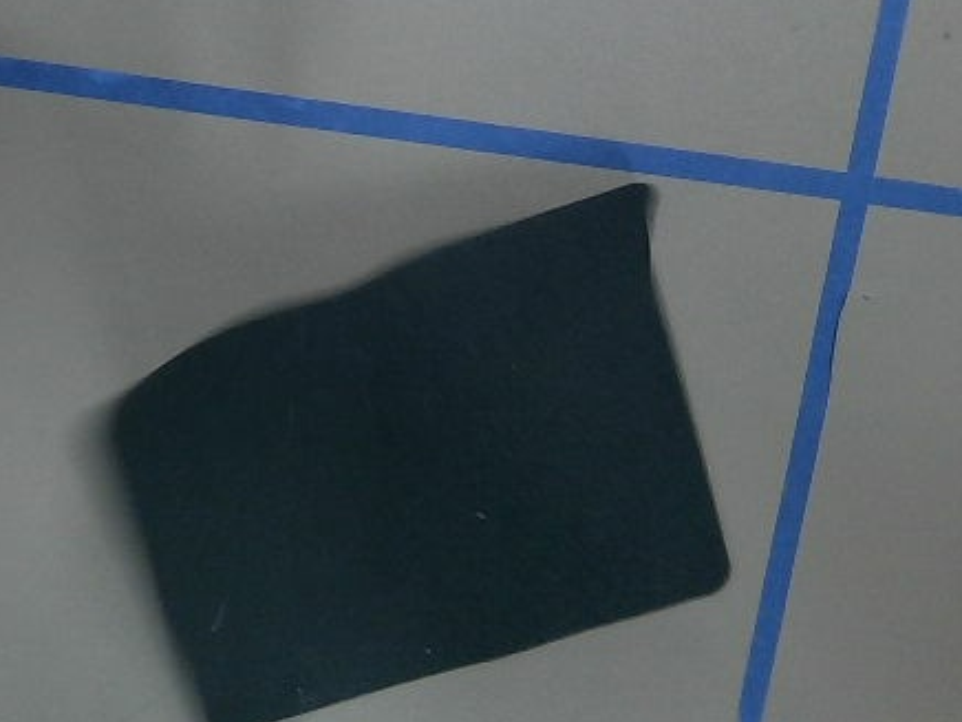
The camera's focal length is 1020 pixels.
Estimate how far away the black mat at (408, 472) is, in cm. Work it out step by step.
Physical size ≈ 20.3 cm
Edge pixels: (145, 558), (681, 385)
Apparent size = √((681 − 145)² + (558 − 385)²) = 563 px
Distance from the camera = focal length × physical size / apparent size = 1020 × 20.3 / 563 = 36.8 cm
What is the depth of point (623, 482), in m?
0.370
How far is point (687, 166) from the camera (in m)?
0.356
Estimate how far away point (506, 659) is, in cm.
37.9
